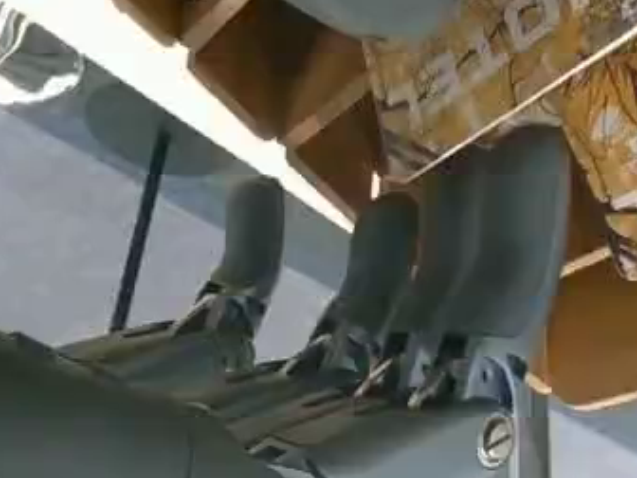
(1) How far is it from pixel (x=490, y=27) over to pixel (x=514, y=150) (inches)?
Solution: 0.8 in.
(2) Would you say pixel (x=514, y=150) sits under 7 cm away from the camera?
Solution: No.
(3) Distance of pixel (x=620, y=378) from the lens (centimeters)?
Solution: 16.4 cm.
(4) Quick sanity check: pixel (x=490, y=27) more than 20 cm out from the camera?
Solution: No.
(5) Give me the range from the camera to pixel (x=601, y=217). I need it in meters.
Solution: 0.145 m.
